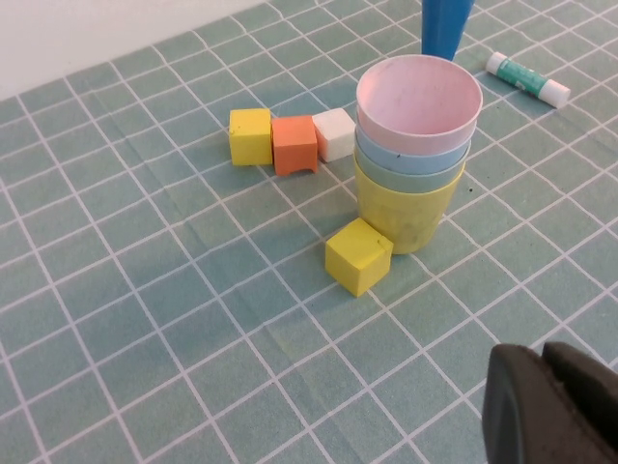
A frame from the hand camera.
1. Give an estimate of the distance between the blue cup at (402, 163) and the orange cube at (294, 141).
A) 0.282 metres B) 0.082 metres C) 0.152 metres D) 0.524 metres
C) 0.152 metres
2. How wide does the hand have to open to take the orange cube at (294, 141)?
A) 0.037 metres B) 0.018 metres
A) 0.037 metres
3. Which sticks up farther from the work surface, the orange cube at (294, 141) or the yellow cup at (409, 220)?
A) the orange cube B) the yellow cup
B) the yellow cup
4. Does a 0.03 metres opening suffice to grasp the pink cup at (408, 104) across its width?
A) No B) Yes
A) No
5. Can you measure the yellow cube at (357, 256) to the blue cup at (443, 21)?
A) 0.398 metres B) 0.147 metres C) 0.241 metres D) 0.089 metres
C) 0.241 metres
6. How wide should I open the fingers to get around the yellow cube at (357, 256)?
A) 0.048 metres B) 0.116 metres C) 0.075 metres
A) 0.048 metres
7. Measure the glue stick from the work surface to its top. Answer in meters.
0.022 metres
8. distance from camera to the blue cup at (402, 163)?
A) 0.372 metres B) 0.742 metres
A) 0.372 metres
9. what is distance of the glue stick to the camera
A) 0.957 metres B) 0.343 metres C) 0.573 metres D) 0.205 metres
C) 0.573 metres
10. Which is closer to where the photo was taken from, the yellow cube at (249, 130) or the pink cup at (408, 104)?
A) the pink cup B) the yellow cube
A) the pink cup
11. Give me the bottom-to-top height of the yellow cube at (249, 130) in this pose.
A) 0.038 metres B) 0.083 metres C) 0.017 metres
A) 0.038 metres
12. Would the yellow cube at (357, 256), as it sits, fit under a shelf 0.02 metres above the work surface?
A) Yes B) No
B) No
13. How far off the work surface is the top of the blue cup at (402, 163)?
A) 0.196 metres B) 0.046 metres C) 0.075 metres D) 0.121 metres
D) 0.121 metres
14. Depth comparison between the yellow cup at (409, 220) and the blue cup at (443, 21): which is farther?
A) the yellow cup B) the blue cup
B) the blue cup
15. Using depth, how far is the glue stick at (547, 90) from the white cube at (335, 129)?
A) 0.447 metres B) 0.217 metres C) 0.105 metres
B) 0.217 metres
